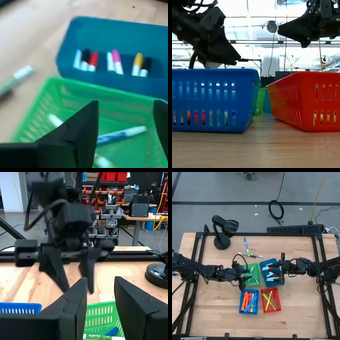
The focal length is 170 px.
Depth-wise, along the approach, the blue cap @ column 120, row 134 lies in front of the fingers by 0.081 m.
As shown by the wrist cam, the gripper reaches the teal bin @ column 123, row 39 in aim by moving up.
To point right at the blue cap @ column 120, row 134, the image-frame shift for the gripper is down.
